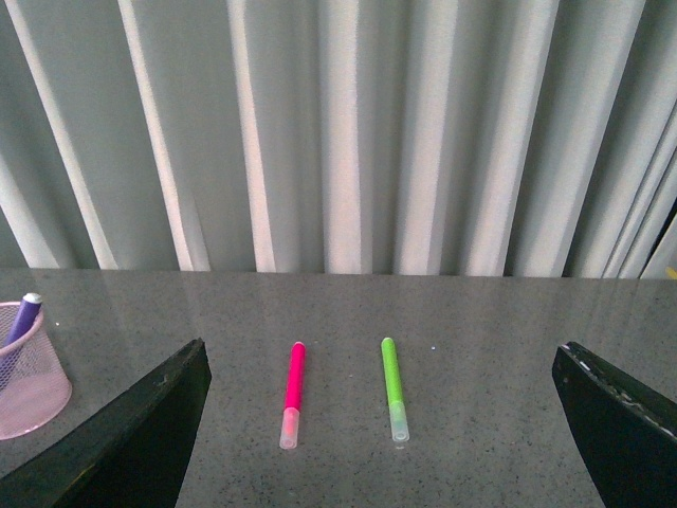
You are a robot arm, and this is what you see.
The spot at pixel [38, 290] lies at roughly 24.8 inches from the camera.
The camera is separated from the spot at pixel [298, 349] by 19.4 inches.
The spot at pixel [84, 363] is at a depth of 19.4 inches.
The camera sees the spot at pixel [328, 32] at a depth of 20.0 inches.
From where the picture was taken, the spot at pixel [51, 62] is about 20.1 inches away.
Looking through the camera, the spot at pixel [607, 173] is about 22.8 inches away.
